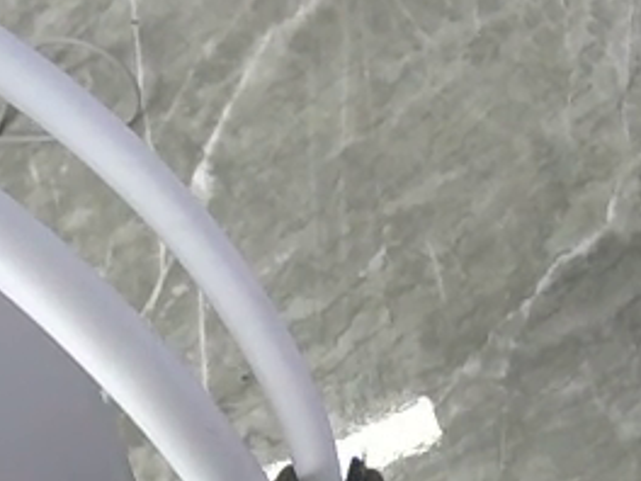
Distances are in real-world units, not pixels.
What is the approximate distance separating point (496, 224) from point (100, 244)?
211 millimetres

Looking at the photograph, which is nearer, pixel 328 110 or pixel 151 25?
pixel 328 110

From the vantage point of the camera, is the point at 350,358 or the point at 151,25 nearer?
the point at 350,358

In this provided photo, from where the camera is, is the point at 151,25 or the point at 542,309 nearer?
the point at 542,309

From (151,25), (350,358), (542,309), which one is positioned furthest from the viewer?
(151,25)

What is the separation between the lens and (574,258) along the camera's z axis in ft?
1.327

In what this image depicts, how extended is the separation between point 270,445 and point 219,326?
0.064 meters

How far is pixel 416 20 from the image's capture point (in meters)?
0.453

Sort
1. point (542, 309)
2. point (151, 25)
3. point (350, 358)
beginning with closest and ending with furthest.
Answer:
point (542, 309), point (350, 358), point (151, 25)

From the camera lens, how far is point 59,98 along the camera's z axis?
0.106 m

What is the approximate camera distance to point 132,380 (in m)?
0.087

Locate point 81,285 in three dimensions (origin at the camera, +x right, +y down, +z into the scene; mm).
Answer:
(-21, 4, 85)

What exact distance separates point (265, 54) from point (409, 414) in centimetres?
18.9

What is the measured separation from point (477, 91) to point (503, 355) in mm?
119

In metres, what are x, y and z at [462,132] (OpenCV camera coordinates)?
(0.064, -0.047, 0.435)

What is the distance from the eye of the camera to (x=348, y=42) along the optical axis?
1.526 ft

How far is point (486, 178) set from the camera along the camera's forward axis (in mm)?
426

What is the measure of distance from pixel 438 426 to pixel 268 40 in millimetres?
206

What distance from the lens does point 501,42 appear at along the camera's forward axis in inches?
17.07

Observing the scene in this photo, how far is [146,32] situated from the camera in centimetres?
51.6

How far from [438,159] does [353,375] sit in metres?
0.105

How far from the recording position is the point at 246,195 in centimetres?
47.6

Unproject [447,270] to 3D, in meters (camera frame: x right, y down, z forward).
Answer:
(0.057, 0.014, 0.427)
